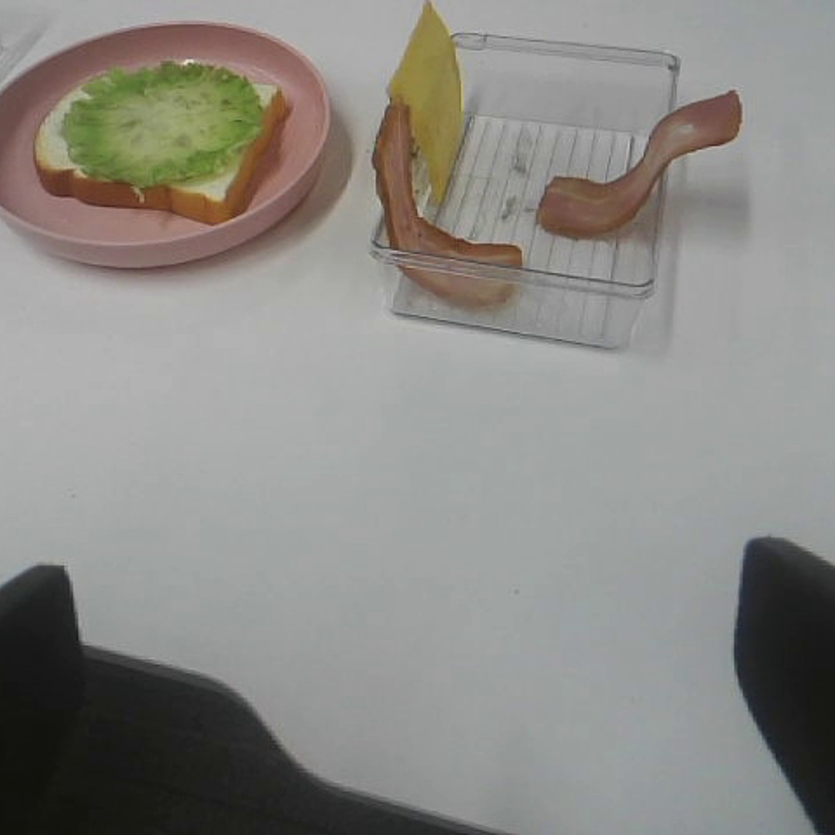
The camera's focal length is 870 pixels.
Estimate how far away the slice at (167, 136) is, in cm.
49.9
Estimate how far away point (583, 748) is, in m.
0.31
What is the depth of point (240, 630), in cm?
34.2
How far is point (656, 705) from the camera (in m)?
0.32
